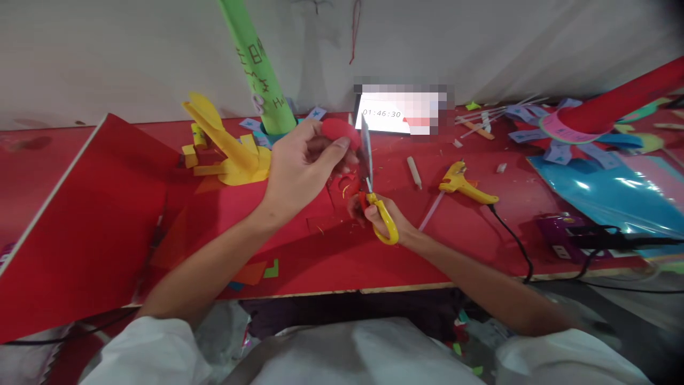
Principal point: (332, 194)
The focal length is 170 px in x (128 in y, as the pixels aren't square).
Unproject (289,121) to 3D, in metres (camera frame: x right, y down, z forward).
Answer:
(-0.089, -0.203, 0.353)

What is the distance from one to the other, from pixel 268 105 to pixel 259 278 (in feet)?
1.320

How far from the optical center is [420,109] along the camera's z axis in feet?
1.767

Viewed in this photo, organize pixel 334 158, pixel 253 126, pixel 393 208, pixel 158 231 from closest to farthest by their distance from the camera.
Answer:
pixel 334 158
pixel 393 208
pixel 158 231
pixel 253 126

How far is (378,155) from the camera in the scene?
414mm

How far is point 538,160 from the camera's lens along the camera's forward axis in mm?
410

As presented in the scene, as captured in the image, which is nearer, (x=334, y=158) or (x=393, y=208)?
(x=334, y=158)

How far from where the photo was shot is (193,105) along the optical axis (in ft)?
0.661

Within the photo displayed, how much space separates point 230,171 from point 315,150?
0.969 feet

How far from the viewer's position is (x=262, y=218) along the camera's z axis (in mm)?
173

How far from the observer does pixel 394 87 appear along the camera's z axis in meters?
0.374

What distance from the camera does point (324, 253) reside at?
31.2cm

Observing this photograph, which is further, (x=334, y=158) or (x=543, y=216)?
(x=543, y=216)

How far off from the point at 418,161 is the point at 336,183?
0.698 feet

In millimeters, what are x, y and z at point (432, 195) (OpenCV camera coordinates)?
(219, 3, 366)

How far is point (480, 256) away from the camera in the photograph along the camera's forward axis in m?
0.314

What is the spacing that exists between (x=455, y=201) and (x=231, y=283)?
480mm

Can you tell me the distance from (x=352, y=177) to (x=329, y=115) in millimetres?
253

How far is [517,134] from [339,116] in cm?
43.2

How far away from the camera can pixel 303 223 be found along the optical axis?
1.113 ft

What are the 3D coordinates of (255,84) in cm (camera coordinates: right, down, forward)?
(-11.9, -22.6, 26.4)

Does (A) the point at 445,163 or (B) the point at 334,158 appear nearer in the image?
(B) the point at 334,158

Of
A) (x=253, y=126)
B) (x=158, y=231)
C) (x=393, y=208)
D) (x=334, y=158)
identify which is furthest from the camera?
(x=253, y=126)
